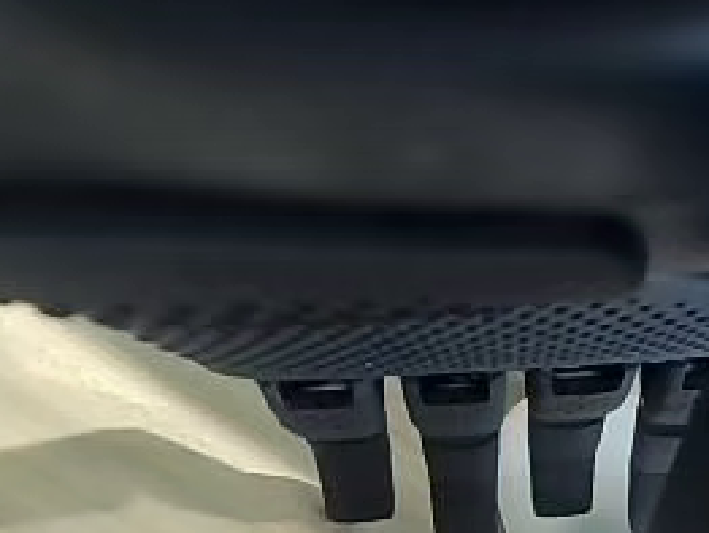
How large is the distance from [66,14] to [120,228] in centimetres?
1.6

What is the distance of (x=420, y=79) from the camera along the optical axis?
0.173 feet

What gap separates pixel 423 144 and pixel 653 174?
0.62 inches

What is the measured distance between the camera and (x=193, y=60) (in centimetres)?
5.3

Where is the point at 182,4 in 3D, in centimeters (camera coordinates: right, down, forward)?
(-0.9, -1.3, 5.1)

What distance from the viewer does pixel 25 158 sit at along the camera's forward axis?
2.39 inches

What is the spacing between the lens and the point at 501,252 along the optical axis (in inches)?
2.49

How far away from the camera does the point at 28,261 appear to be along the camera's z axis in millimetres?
67

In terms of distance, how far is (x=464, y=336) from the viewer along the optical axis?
0.277 feet

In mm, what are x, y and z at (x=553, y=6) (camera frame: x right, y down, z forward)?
(11, -14, 49)

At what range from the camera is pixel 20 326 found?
20.3 cm

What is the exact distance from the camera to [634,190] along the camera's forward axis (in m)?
0.057

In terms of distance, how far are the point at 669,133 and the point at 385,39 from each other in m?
0.019

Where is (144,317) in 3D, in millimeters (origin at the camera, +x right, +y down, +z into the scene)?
(-18, 5, 76)

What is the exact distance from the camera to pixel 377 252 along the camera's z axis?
0.213ft

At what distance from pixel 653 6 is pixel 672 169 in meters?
0.012
